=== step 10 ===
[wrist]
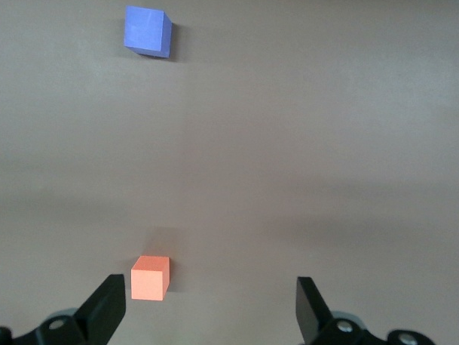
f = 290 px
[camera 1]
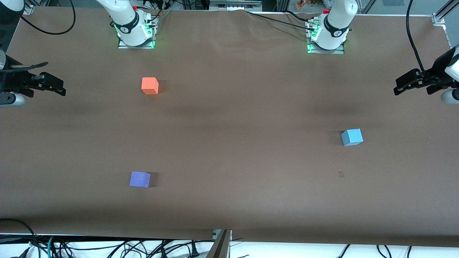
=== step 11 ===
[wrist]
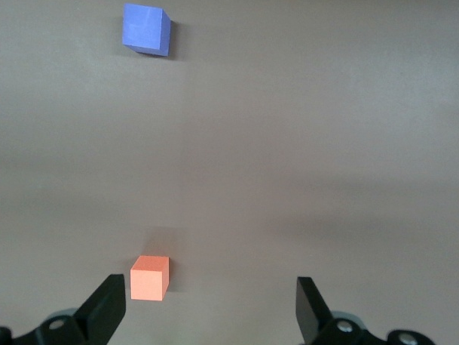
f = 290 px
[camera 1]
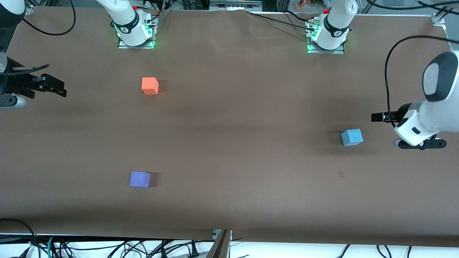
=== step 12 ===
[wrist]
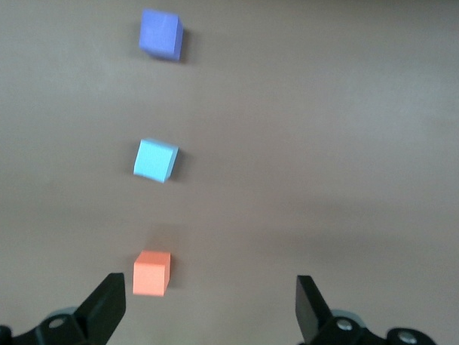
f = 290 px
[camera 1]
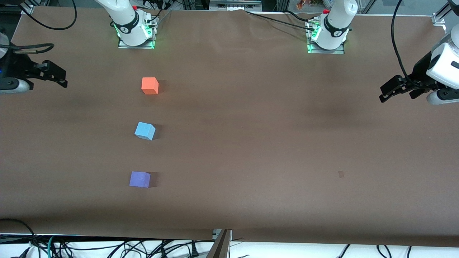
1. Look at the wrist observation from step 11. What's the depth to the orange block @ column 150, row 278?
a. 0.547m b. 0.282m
a.
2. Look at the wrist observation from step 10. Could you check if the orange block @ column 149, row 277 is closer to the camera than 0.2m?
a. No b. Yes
a.
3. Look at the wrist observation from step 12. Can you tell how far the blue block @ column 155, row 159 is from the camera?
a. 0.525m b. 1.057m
a.
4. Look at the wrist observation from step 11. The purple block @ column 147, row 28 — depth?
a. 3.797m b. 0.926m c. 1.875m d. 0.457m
d.
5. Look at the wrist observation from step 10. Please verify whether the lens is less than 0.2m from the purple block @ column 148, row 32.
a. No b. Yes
a.
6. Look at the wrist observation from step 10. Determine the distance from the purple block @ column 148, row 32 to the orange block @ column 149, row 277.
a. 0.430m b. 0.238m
a.
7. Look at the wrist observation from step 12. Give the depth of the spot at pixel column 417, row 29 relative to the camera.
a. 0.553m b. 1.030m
a.
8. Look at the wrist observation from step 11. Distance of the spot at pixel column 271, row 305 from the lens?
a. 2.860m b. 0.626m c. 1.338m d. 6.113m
b.
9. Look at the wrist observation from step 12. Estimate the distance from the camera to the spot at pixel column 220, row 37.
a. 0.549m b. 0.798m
a.
